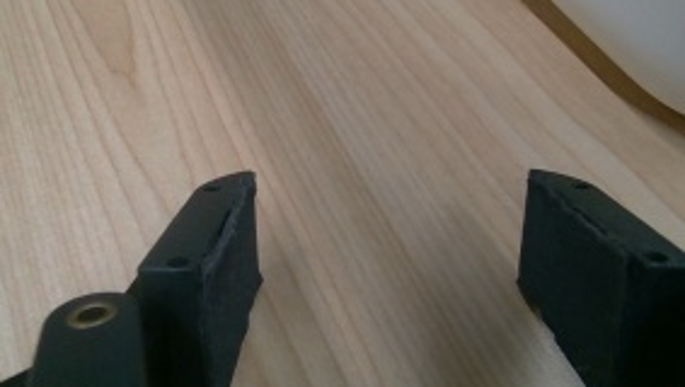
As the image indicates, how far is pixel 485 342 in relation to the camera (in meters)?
0.104

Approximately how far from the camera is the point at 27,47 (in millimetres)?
136

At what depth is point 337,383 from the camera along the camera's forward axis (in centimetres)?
10.0

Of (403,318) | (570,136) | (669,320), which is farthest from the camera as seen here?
(570,136)

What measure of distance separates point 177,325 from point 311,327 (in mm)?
46

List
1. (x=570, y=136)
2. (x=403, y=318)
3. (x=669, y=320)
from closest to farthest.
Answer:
(x=669, y=320)
(x=403, y=318)
(x=570, y=136)

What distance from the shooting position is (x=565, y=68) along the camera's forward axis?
0.136m

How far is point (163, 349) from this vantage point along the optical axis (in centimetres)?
6.2

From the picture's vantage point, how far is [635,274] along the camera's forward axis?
2.56 inches

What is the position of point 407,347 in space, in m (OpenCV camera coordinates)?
(0.013, 0.030, 0.103)

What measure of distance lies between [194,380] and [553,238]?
5.6 cm

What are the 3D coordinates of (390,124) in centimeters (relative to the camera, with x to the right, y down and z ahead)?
(1.2, -1.7, 12.7)

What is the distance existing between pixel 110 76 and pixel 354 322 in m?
0.087

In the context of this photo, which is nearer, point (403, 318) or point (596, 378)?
point (596, 378)

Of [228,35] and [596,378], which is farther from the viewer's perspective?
[228,35]

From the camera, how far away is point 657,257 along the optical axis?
65mm

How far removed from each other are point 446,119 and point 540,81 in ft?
0.094

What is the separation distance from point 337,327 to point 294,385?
0.044 ft

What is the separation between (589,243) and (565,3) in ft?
0.276

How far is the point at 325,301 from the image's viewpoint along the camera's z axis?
0.107 m

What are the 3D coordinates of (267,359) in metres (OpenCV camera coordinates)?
(-0.014, 0.031, 0.101)

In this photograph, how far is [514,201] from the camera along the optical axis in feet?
0.387

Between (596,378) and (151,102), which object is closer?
(596,378)
